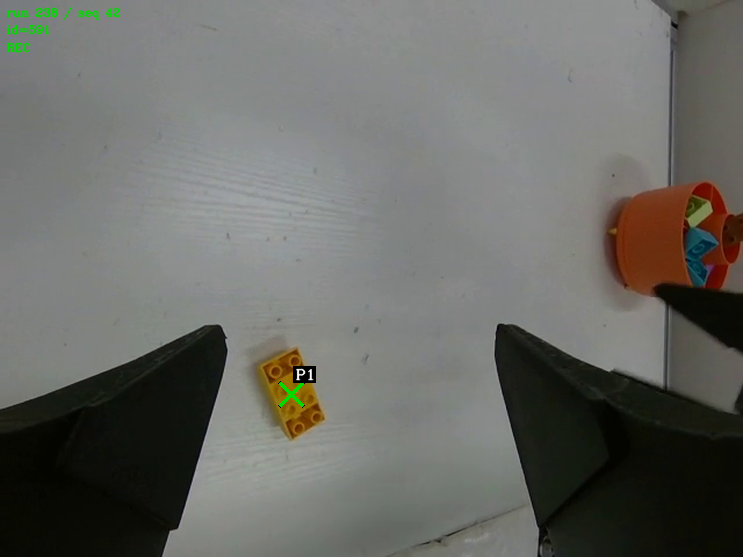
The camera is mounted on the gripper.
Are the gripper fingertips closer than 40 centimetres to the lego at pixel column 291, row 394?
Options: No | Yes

Yes

